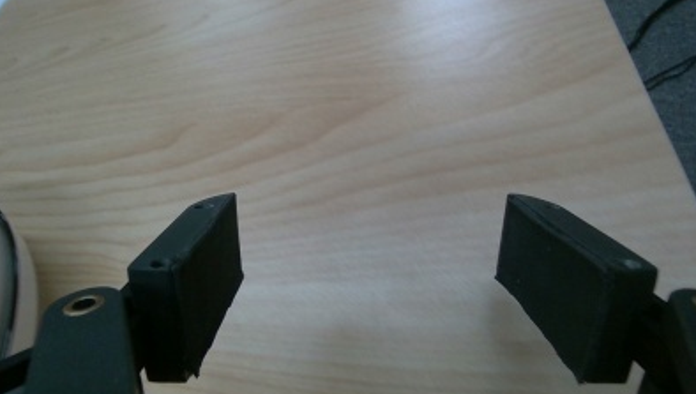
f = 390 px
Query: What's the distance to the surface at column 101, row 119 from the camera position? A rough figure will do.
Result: 0.22m.
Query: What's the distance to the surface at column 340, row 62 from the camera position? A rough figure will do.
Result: 0.19m.
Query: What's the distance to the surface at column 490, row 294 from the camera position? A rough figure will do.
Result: 0.12m.
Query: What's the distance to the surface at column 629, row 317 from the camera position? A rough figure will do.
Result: 0.07m.
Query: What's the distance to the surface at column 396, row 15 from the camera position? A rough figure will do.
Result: 0.20m.
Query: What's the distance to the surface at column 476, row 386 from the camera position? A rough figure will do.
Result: 0.11m.
